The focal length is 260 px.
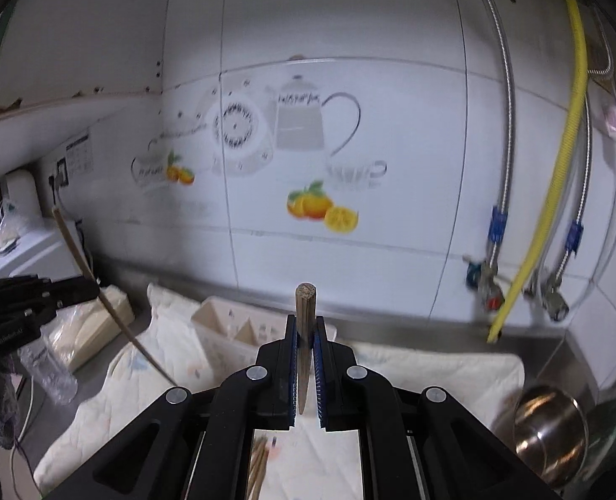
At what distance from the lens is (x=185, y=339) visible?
447mm

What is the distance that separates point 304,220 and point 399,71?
0.790 ft

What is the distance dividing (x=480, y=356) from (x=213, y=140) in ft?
1.80

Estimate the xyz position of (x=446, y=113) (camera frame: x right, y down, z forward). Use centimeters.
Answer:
(16.8, -16.6, 24.7)

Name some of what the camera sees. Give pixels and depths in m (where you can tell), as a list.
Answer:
- steel pot (550, 431)
- tiled wall (344, 37)
- pale cloth (449, 372): 0.347 m
- yellow hose (562, 150)

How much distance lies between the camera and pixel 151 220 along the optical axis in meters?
0.45

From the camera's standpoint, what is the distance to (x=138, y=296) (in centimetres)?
52.3

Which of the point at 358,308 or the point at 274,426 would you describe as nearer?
the point at 274,426

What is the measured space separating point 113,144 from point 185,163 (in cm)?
22.2

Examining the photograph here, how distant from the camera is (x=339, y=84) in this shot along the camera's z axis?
0.884ft

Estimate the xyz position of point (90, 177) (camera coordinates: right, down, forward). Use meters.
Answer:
(-0.538, -0.186, 0.454)

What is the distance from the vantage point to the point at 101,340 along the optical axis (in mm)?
408

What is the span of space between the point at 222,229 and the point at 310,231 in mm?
148

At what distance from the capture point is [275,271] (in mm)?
413

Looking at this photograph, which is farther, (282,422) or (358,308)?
(358,308)

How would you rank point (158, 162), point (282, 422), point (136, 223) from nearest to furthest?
1. point (282, 422)
2. point (158, 162)
3. point (136, 223)

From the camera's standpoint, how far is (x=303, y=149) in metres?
0.32

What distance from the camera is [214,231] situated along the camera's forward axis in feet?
1.35
